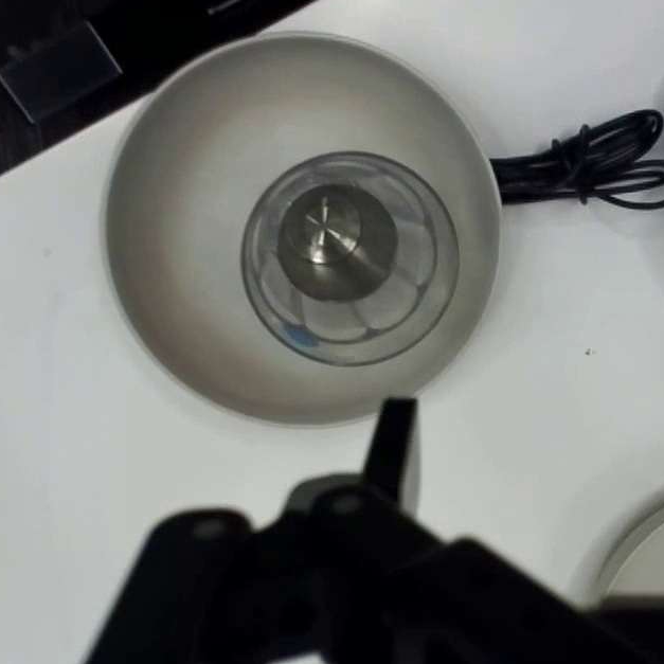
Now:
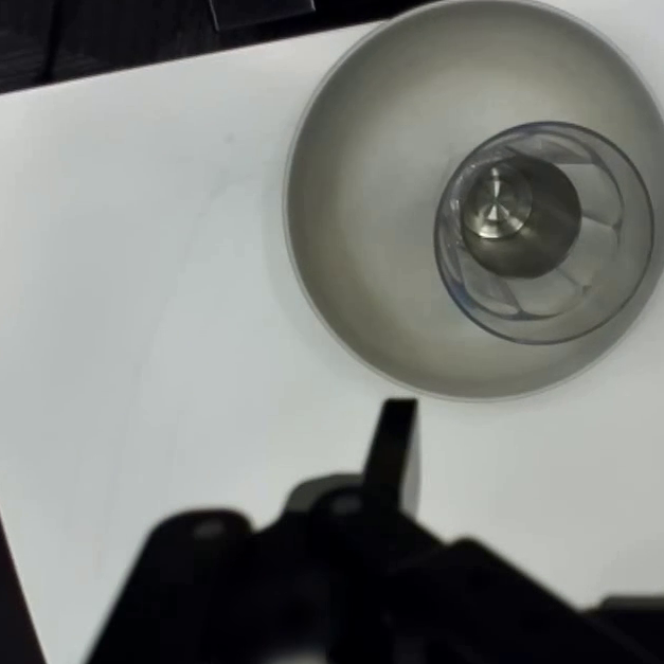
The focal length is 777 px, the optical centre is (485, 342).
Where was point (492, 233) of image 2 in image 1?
[327, 259]
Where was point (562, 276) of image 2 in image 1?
[403, 280]
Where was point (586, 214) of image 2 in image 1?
[398, 219]
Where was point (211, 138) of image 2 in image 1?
[29, 256]
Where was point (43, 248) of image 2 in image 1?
out of view
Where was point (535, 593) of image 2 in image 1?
on the gripper
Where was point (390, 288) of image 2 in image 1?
[256, 338]
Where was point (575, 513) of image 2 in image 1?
[508, 478]
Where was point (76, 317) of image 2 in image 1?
out of view
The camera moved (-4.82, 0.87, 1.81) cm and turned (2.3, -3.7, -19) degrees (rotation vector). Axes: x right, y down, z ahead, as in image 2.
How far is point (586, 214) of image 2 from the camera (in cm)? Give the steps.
In image 1: (398, 219)
Lens distortion: small
With the camera's turn undone = (398, 219) rotated by (-2.3, 3.7, 19) degrees = (487, 237)
Disparity in x = 487 − 586 = -99 px
Pixels from centre = 487 − 485 = 2 px
Depth = (focal length × move right − pixels from centre × move ahead) / disparity = (777 × (-4.82) − 2 × 1.81) / (-99) = (-3745.14 − 3.62) / (-99) = -3748.76 / (-99) = 37.9 cm
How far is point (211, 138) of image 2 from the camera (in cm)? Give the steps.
In image 1: (29, 256)
Lens distortion: small
With the camera's turn undone = (29, 256) rotated by (-2.3, 3.7, 19) degrees = (141, 159)
Disparity in x = 141 − 211 = -70 px
Pixels from centre = 141 − 485 = -344 px
Depth = (focal length × move right − pixels from centre × move ahead) / disparity = (777 × (-4.82) − (-344) × 1.81) / (-70) = (-3745.14 − (-622.64)) / (-70) = -3122.5 / (-70) = 44.6 cm
